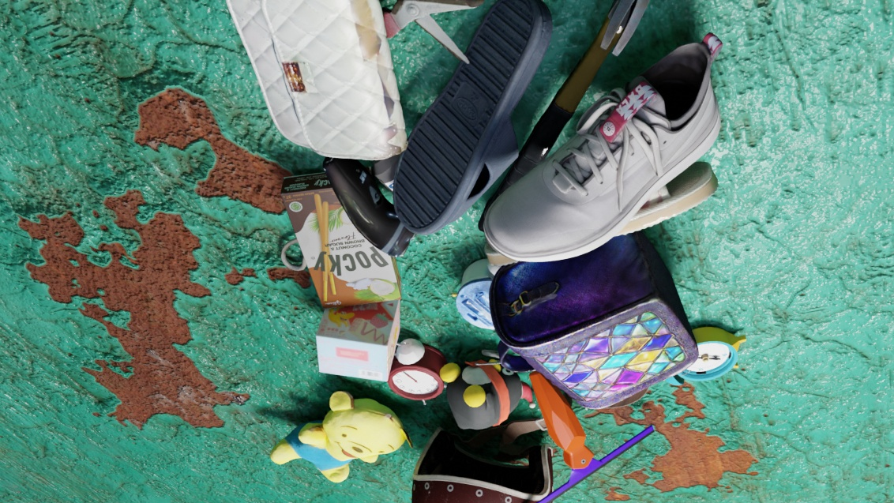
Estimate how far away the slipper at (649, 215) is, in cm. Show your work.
Opposite edges: (488, 266), (717, 178)
Physical size across the line of sight ≈ 26.1 cm
Apparent size = √((717 - 488)² + (266 - 178)²) = 245 px
Focal length ≈ 720 px
Distance = focal length × physical size / apparent size = 720 × 26.1 / 245 = 76.7 cm
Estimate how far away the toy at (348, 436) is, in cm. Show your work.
Opposite edges: (271, 459), (408, 440)
Physical size across the line of sight ≈ 22.1 cm
Apparent size = √((408 - 271)² + (459 - 440)²) = 138 px
Distance = focal length × physical size / apparent size = 720 × 22.1 / 138 = 115.3 cm
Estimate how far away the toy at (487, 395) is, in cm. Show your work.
Opposite edges: (446, 395), (533, 395)
Physical size across the line of sight ≈ 12.4 cm
Apparent size = 533 - 446 = 87 px
Distance = focal length × physical size / apparent size = 720 × 12.4 / 87 = 102.6 cm
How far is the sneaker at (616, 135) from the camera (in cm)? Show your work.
Opposite edges: (492, 259), (719, 112)
Physical size across the line of sight ≈ 24.1 cm
Apparent size = √((719 - 492)² + (259 - 112)²) = 270 px
Distance = focal length × physical size / apparent size = 720 × 24.1 / 270 = 64.3 cm
